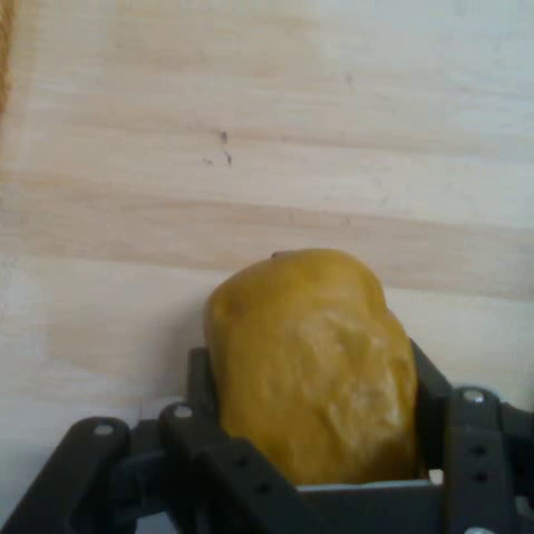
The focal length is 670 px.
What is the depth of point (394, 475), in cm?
14.0
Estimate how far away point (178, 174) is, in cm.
23.0
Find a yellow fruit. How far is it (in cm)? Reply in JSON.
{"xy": [313, 358], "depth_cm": 14.7}
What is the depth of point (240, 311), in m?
0.161
